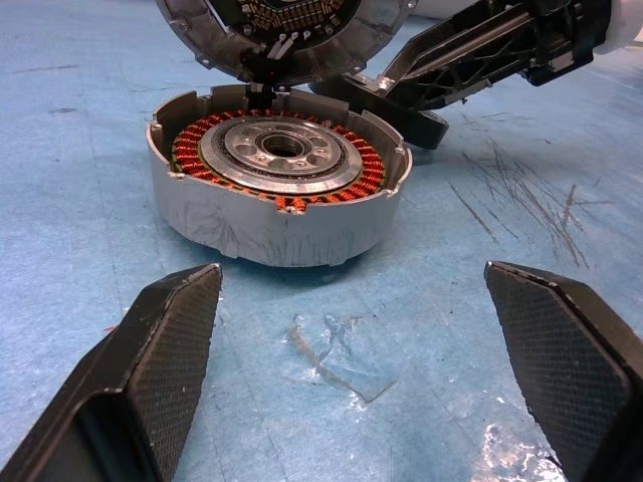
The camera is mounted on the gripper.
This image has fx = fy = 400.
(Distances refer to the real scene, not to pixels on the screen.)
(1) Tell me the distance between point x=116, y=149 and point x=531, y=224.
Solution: 20.0 centimetres
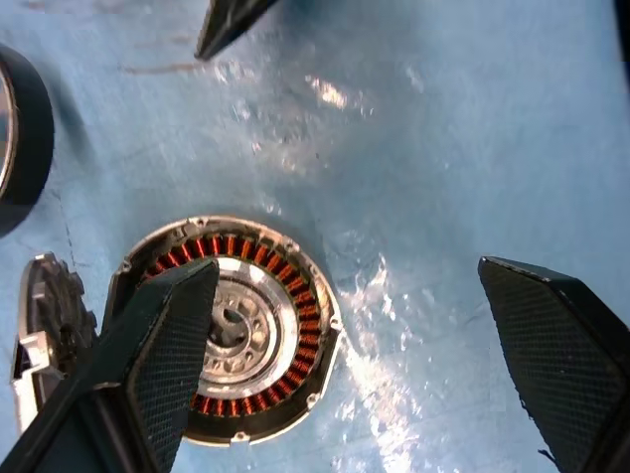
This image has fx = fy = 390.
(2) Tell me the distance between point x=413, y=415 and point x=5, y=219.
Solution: 19.6 centimetres
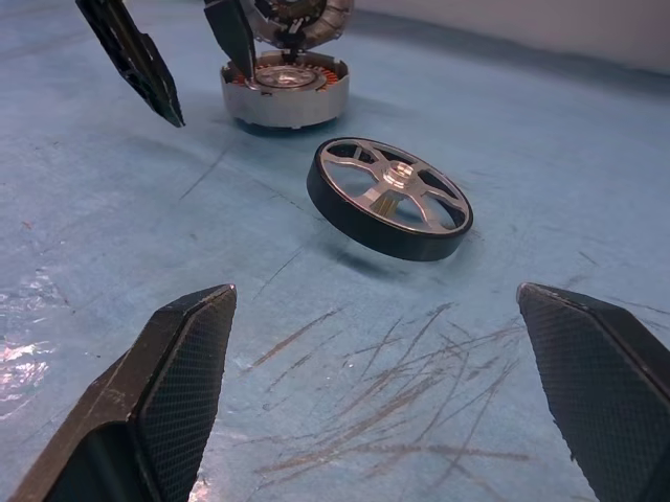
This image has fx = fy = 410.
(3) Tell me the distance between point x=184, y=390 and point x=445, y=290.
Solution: 14.0 centimetres
